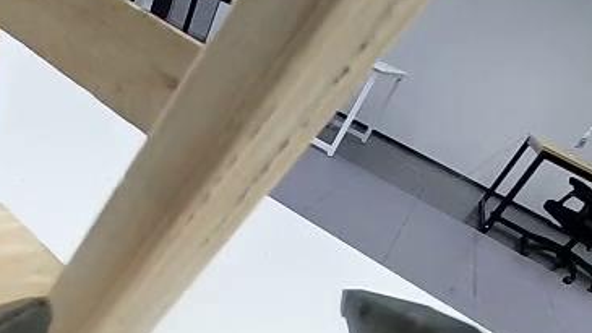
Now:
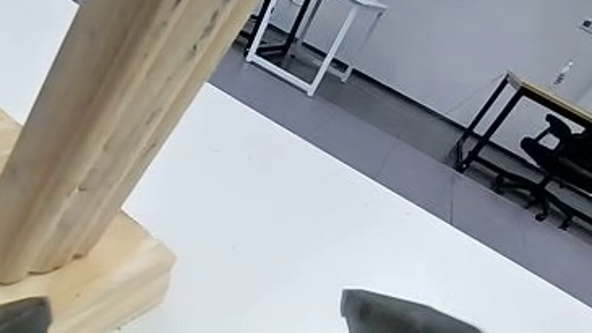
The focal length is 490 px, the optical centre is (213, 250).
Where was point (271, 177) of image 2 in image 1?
[287, 274]
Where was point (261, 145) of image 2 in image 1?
[278, 238]
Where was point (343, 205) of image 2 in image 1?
hidden
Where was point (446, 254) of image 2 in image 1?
out of view
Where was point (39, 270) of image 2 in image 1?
out of view
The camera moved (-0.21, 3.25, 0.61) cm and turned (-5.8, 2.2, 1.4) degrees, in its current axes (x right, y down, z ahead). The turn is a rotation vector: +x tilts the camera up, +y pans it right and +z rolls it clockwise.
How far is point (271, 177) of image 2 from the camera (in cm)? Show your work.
Match in image 1: (287, 274)
Lens distortion: small
Without the rotation = (287, 274) rotated by (5.8, -2.2, -1.4) degrees = (268, 223)
Shift in y = 223 - 177 = 46 px
Pixels from centre = 223 - 250 = -27 px
Depth = (focal length * move down - pixels from centre * move ahead) / shift = (490 * 3.25 - (-27) * 0.61) / 46 = (1592.5 - (-16.47)) / 46 = 1608.97 / 46 = 35.0 cm
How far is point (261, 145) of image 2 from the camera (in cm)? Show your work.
Match in image 1: (278, 238)
Lens distortion: small
Without the rotation = (278, 238) rotated by (5.8, -2.2, -1.4) degrees = (258, 187)
Shift in y = 187 - 145 = 42 px
Pixels from centre = 187 - 250 = -63 px
Depth = (focal length * move down - pixels from centre * move ahead) / shift = (490 * 3.25 - (-63) * 0.61) / 42 = (1592.5 - (-38.43)) / 42 = 1630.93 / 42 = 38.8 cm
